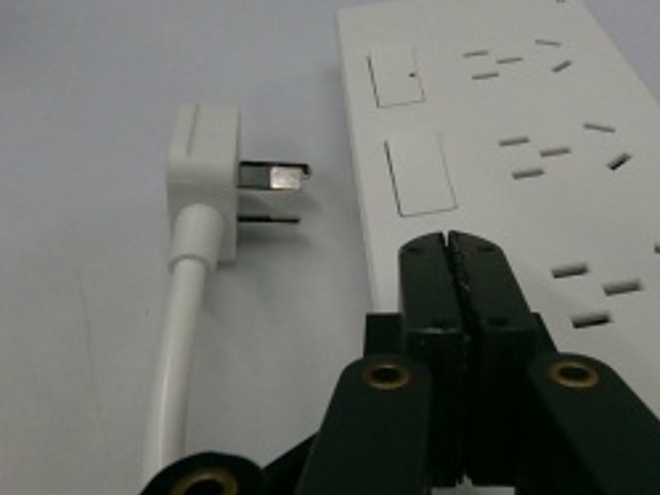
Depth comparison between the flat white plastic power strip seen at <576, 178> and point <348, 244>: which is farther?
point <348, 244>
